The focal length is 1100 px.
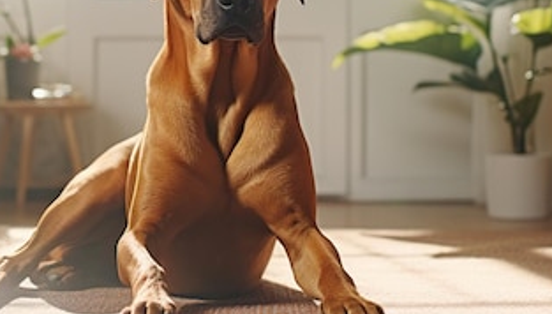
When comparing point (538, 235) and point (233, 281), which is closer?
point (233, 281)

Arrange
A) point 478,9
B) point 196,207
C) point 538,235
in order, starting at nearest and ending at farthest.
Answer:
point 196,207 < point 538,235 < point 478,9

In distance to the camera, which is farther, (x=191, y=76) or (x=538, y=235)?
(x=538, y=235)

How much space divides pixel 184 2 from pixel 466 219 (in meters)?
1.99

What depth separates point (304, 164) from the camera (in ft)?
5.99

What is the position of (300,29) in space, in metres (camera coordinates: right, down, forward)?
(0.09, -0.49, 4.20)

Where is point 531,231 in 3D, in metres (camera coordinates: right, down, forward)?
(0.73, 0.21, 3.21)

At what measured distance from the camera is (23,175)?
379 cm

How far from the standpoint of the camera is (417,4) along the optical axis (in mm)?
4201

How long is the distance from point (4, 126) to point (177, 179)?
2.39 metres

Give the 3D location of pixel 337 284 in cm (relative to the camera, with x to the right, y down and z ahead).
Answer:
(9, 19, 167)

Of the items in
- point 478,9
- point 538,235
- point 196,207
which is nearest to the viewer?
point 196,207

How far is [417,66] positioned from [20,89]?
4.93 feet

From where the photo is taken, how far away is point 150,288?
1596 mm

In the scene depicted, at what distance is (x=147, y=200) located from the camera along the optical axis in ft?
5.85

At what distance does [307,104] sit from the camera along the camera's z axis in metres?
4.24

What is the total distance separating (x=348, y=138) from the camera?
426 centimetres

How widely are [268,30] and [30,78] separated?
219cm

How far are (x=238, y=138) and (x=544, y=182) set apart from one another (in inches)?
84.1

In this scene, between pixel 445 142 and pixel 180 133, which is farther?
pixel 445 142

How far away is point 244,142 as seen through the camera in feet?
5.93

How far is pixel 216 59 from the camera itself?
1807 mm

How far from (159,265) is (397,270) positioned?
0.78 metres
